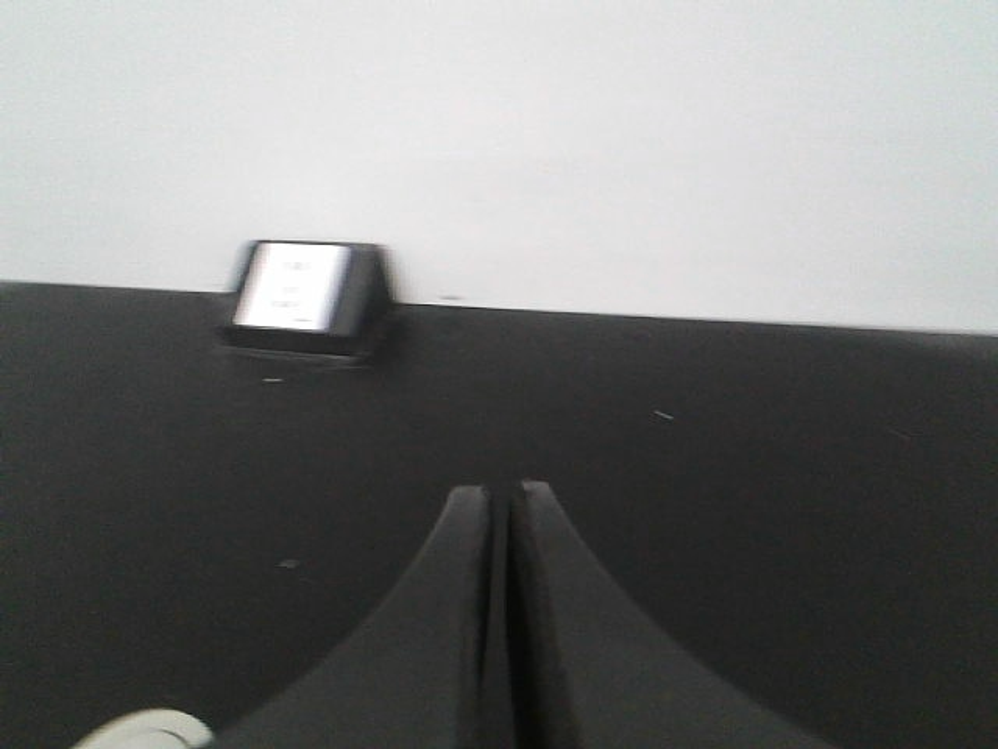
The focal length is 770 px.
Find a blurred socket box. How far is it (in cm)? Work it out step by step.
Location: (300, 294)
Edges: (234, 297), (396, 306)
Span in pixels = √((396 - 234)² + (306 - 297)²) = 162 px
Real span ≈ 15.6 cm
Depth = focal length × real span / span in pixels = 770 × 15.6 / 162 = 74.1 cm
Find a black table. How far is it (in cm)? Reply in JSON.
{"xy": [749, 468], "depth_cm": 53.8}
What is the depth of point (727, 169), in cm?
59.6
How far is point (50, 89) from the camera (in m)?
0.740
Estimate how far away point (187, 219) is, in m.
0.797
